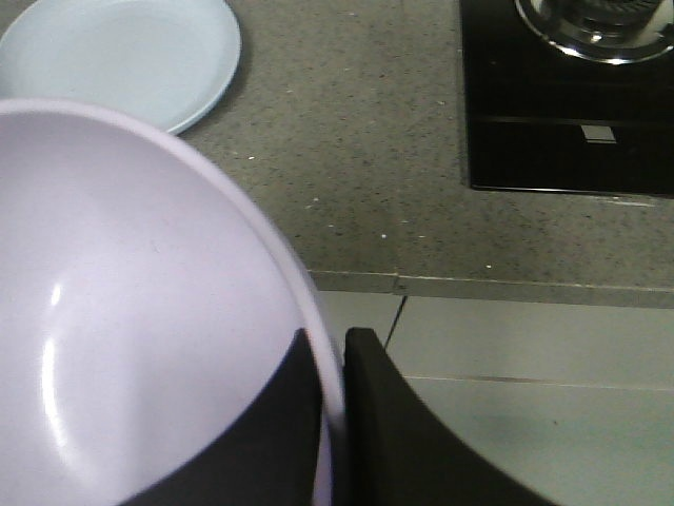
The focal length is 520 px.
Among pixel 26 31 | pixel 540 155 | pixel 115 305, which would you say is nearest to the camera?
pixel 115 305

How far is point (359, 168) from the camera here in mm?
454

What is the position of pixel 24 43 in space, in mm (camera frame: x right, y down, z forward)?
(-300, -185, 506)

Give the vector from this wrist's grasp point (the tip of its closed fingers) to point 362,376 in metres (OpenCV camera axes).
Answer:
(0.004, -0.005, -0.027)

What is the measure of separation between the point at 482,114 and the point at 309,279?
0.41 m

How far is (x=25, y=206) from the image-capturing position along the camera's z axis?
13.9cm

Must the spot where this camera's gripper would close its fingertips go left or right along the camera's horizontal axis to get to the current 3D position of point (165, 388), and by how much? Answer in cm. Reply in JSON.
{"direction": "left", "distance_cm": 4.9}

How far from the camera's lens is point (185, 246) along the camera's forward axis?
146 millimetres

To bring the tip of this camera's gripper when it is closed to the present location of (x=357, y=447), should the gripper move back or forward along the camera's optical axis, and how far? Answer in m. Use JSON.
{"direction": "back", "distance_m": 0.032}

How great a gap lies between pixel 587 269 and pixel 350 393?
1.216 ft

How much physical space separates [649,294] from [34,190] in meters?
0.43

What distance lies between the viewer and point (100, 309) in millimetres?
155

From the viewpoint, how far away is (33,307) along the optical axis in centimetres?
15.1

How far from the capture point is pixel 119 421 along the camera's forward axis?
15.1 cm

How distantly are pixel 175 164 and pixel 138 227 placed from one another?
2.8cm

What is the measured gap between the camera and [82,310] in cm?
15.5

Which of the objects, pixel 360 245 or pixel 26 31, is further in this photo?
pixel 26 31

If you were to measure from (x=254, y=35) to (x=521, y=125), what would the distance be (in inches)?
10.77

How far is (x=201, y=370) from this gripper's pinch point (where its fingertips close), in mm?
49

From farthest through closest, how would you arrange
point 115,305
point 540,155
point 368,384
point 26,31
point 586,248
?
point 26,31 → point 540,155 → point 586,248 → point 115,305 → point 368,384

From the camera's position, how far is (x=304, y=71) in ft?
1.65

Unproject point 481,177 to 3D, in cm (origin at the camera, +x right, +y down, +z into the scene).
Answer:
(12.4, -5.0, 45.1)

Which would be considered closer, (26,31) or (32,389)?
(32,389)

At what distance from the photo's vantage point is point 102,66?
499mm

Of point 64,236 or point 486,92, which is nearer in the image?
point 64,236

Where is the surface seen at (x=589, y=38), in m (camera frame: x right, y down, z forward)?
(0.246, -0.193, 0.515)

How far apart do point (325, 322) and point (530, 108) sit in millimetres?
434
